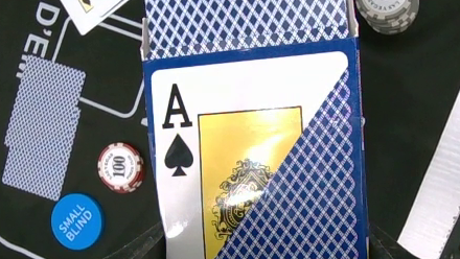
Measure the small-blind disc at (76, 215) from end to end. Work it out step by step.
Real span ≈ 5.1 cm
Endpoints: (76, 193), (76, 250)
Span in pixels = 250 - 193 = 57 px
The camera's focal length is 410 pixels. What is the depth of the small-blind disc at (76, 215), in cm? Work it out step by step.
Distance = focal length × real span / span in pixels = 410 × 5.1 / 57 = 36.7 cm
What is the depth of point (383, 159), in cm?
32.5
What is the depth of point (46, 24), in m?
0.369
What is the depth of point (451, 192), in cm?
31.7
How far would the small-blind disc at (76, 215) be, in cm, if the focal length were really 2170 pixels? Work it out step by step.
Distance = focal length × real span / span in pixels = 2170 × 5.1 / 57 = 194.2 cm
